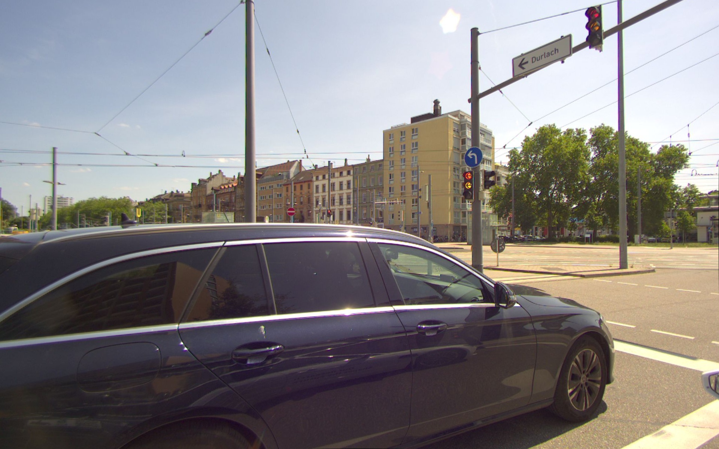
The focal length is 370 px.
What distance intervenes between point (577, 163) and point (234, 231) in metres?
65.8

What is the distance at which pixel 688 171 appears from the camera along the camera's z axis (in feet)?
82.5

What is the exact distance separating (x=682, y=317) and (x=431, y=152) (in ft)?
217

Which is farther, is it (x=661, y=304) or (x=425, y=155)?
(x=425, y=155)

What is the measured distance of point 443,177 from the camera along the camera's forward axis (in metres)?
68.4

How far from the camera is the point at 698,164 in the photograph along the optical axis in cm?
2227

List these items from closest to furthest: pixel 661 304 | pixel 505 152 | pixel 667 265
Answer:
1. pixel 661 304
2. pixel 667 265
3. pixel 505 152

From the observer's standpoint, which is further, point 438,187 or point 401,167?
point 401,167

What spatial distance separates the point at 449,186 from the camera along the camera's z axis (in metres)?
69.1

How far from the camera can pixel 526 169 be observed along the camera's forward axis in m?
66.4

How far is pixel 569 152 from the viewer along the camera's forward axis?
59257 mm

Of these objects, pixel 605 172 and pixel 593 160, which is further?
pixel 605 172

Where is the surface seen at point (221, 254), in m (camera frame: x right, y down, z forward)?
(-0.72, 0.13, 1.89)

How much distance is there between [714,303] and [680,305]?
1.09 meters

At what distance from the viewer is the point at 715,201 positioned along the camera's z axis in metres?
77.4

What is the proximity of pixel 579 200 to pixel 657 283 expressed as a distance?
60.7m

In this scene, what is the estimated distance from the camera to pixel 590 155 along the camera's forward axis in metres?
67.0

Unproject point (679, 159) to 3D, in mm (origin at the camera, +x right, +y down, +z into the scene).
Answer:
(55620, -11438, 64549)

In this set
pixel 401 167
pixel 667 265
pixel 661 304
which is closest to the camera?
pixel 661 304

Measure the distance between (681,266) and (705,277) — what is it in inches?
135

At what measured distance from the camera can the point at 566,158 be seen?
57326 millimetres

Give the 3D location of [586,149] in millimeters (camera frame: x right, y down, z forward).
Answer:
(42118, -13902, 69056)

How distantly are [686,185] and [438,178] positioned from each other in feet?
141
